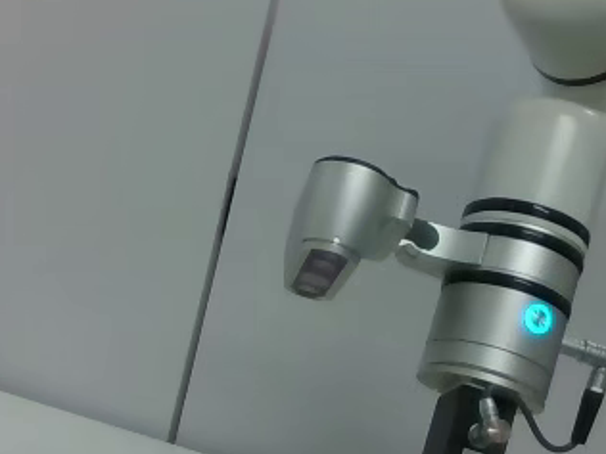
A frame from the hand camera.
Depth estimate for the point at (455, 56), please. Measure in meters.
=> 0.786 meters.
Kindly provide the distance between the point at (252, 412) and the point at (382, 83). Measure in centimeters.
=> 24.7 centimeters.
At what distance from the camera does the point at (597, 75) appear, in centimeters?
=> 54.3 centimeters.
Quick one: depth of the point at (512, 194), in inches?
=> 20.5 inches.
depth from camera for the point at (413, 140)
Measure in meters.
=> 0.795 meters.
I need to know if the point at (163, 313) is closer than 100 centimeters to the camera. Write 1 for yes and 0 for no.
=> 1
